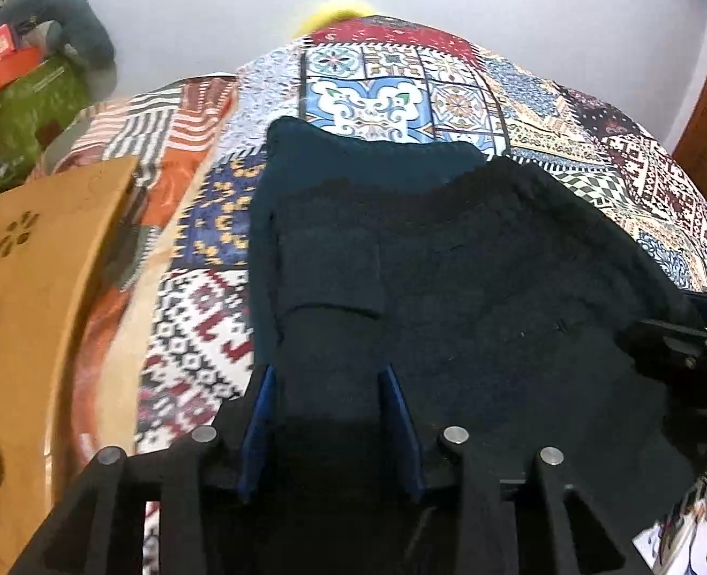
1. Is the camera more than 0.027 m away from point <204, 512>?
yes
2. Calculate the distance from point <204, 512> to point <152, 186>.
about 0.468 m
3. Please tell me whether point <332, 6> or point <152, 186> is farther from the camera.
point <332, 6>
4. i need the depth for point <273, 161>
about 0.214 m
